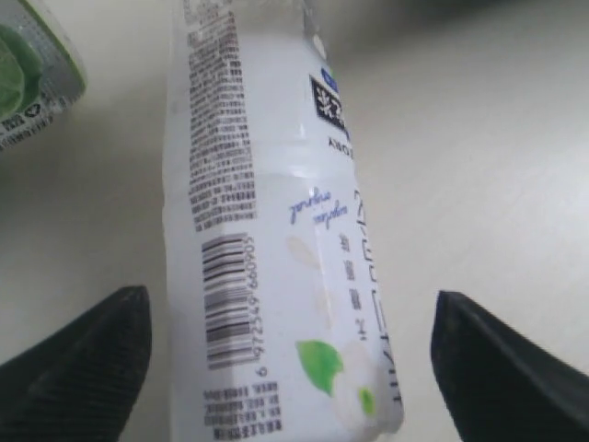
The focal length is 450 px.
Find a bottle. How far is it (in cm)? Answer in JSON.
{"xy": [282, 356], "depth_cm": 10.2}
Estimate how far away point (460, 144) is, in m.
0.201
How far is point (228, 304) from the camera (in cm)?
10.8
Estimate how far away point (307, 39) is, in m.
0.149
